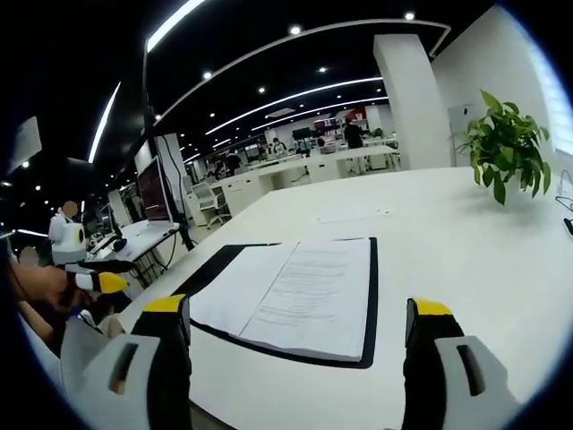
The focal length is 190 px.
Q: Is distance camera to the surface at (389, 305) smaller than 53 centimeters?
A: Yes
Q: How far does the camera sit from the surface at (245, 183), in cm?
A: ~276.4 centimeters
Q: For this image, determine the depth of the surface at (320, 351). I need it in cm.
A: ~19.8 centimeters
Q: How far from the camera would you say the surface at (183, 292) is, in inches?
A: ~16.0 inches
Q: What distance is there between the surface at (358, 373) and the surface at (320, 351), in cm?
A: ~5.8 centimeters
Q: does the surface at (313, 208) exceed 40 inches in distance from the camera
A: No
